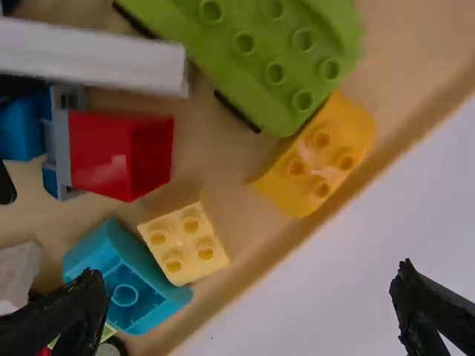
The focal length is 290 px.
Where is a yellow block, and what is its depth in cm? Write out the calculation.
Pixel: (335, 141)
Edge pixels: (276, 204), (363, 110)
Span in the image = √((363 − 276)² + (204 − 110)²) = 128 px
Real span ≈ 6.1 cm
Depth = focal length × real span ÷ span in the image = 290 × 6.1 ÷ 128 = 13.8 cm
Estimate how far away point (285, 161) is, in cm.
13.4
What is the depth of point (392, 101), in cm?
15.2
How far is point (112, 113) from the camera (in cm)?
13.8
